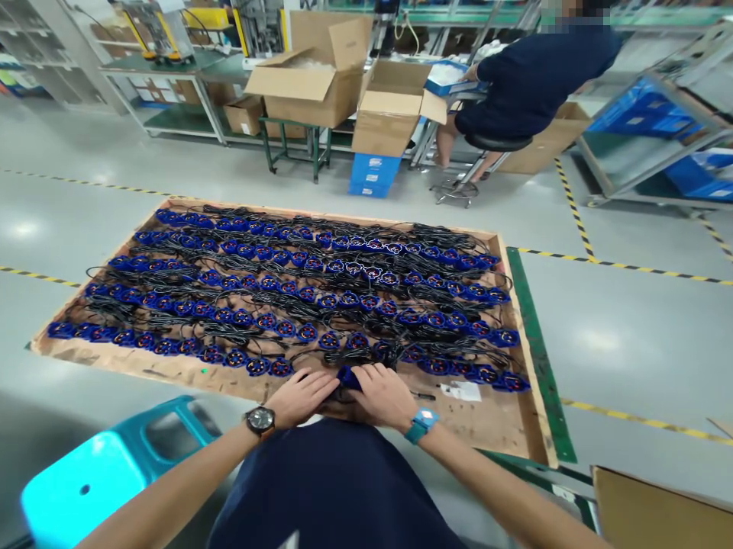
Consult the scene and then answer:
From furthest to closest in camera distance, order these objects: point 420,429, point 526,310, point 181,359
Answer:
point 526,310 > point 181,359 > point 420,429

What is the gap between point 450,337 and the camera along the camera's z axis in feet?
2.169

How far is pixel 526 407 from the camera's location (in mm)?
580

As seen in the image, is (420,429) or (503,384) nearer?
(420,429)

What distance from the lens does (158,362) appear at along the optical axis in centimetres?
47.2

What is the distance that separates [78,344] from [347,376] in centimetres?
66.5

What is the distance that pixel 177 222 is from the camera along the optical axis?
2.191ft

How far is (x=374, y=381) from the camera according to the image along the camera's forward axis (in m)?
0.453

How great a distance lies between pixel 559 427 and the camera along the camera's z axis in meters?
0.649

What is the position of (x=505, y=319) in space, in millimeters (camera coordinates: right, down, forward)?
(330, 148, 694)

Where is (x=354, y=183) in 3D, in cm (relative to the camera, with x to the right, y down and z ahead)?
(-12.1, -101.5, 203.0)

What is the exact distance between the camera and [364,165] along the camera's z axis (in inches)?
73.16

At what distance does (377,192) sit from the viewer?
212.6 centimetres

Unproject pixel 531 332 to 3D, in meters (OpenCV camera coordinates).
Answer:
(0.428, 0.207, 0.774)

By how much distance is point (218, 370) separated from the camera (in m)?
0.493

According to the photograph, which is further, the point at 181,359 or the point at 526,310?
the point at 526,310

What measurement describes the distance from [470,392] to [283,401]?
15.97 inches

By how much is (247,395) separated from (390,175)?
2.002 meters

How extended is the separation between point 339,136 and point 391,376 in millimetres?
2611

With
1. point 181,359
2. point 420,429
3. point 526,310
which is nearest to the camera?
point 420,429

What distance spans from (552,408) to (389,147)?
1.838m

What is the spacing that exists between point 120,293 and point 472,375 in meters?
0.882
